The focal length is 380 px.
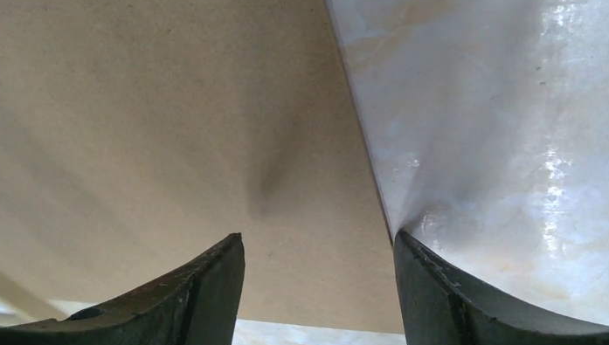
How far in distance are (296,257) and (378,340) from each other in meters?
0.085

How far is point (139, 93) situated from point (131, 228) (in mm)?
92

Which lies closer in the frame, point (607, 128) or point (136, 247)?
point (607, 128)

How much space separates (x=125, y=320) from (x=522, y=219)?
119 millimetres

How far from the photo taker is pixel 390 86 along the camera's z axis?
102 mm

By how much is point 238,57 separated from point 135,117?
0.052m

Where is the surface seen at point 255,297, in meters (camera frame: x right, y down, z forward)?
(-0.028, 0.071, 0.215)

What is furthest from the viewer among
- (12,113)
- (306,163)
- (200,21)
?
(12,113)

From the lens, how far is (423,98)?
0.334 ft

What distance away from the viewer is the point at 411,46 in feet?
0.306

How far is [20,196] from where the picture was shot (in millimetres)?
203

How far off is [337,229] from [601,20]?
0.106 meters

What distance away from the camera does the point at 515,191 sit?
0.115 meters

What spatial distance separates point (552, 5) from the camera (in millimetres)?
78

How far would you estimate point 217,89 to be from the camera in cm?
11.9

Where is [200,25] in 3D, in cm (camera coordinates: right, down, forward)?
(-2.8, -4.0, 10.6)

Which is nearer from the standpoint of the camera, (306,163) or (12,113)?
(306,163)

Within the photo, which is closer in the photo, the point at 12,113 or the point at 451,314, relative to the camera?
the point at 451,314

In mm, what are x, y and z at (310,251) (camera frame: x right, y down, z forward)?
(3, 36, 168)

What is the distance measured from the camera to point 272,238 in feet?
0.554

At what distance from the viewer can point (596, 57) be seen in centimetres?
8.2

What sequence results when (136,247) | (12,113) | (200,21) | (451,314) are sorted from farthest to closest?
1. (136,247)
2. (12,113)
3. (200,21)
4. (451,314)

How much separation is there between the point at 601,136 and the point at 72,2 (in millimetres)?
150
